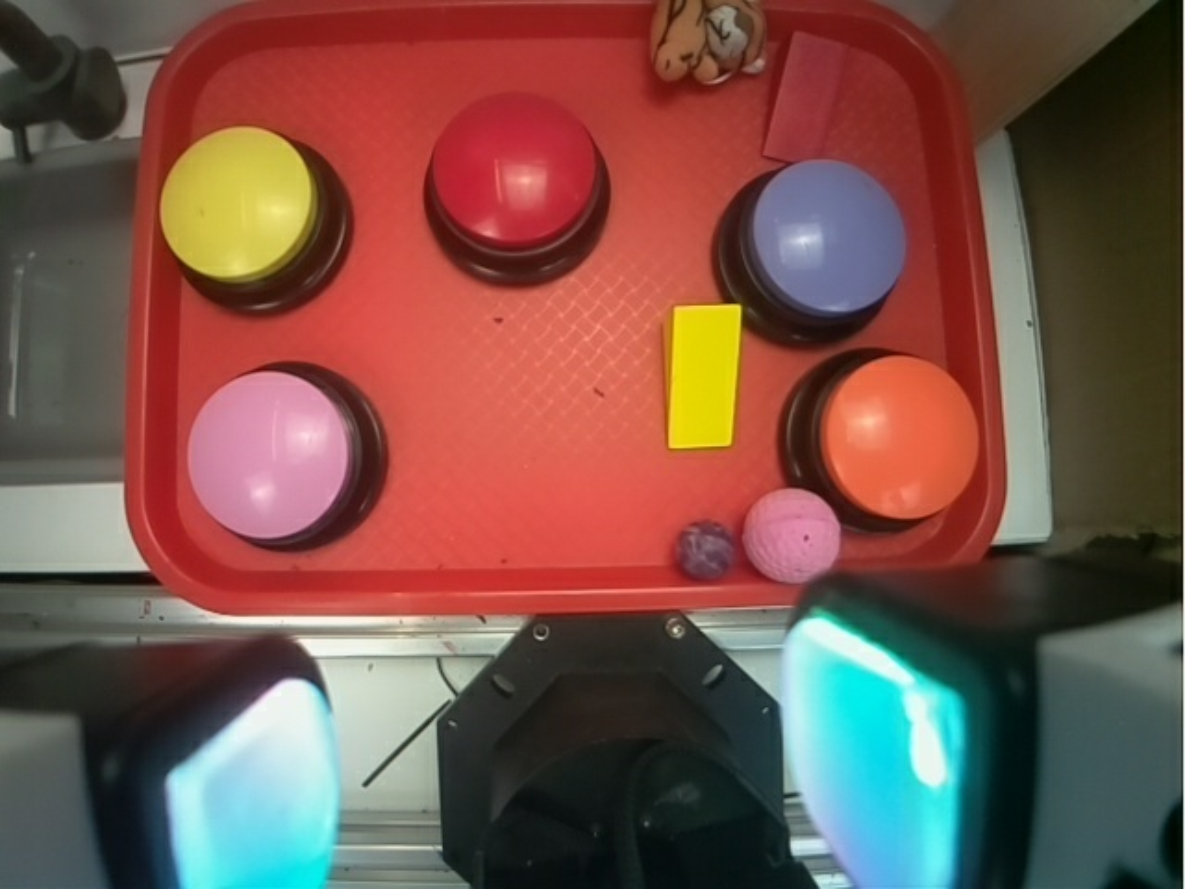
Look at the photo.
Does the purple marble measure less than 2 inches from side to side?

Yes

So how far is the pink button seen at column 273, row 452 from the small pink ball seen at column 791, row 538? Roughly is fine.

8 inches

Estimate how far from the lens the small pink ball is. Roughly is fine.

10 inches

